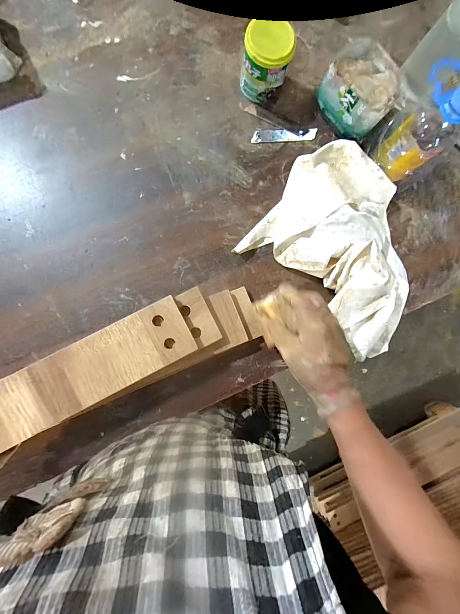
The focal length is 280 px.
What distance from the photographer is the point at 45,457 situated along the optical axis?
38.7 centimetres

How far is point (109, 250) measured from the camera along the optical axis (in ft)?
1.318

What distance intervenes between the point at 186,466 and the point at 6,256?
14.86 inches

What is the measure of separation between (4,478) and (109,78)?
1.905ft

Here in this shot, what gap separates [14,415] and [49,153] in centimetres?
35.2

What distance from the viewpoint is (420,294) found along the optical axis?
0.439m

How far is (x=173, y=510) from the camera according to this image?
19.0cm

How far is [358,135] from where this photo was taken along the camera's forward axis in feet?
1.330

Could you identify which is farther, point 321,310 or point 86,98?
point 86,98

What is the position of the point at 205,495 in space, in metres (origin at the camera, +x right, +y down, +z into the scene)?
(-0.017, 0.133, 0.198)

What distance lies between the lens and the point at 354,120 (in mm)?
390

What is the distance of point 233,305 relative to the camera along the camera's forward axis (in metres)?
0.387

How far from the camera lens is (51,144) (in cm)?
39.6

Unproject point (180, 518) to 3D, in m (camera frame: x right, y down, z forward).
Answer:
(-0.033, 0.139, 0.184)

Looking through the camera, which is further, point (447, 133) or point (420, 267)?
point (420, 267)

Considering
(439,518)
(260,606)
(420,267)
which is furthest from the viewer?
(420,267)

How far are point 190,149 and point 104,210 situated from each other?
155 mm

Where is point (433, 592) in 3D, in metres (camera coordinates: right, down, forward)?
(0.165, 0.232, 0.227)

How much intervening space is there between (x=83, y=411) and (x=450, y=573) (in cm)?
39.6

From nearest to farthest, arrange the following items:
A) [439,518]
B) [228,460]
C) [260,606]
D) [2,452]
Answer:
[260,606]
[228,460]
[439,518]
[2,452]

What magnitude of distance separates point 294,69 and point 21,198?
0.446 m

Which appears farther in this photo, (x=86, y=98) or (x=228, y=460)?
(x=86, y=98)

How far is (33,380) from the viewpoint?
33.3cm
